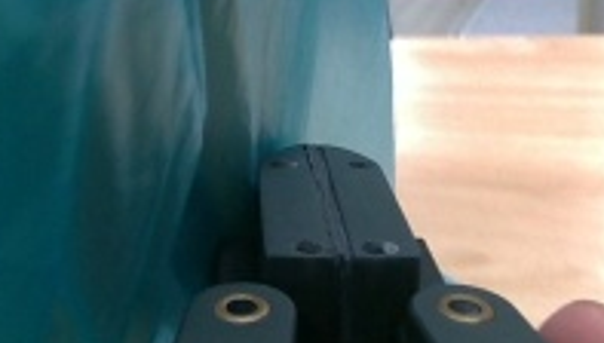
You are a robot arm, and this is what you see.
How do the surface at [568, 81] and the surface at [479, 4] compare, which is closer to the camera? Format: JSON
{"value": "surface at [568, 81]"}
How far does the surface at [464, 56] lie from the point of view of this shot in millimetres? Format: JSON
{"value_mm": 464}
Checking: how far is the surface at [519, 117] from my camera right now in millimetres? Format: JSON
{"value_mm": 377}
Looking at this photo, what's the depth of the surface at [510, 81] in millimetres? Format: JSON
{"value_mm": 418}
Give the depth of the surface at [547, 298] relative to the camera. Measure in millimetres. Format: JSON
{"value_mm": 256}
